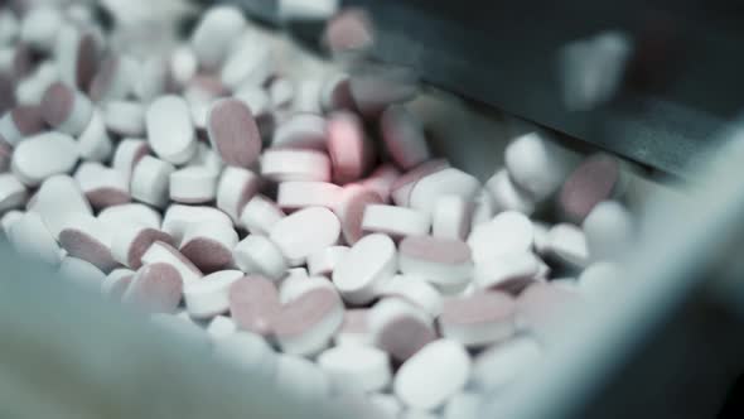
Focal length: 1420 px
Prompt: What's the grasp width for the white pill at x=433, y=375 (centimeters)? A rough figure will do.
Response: 1 cm

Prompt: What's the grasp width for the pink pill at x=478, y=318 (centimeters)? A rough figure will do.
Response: 1 cm

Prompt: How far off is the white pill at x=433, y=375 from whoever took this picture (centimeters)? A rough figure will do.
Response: 27 cm

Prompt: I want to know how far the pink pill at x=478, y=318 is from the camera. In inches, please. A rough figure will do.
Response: 11 in

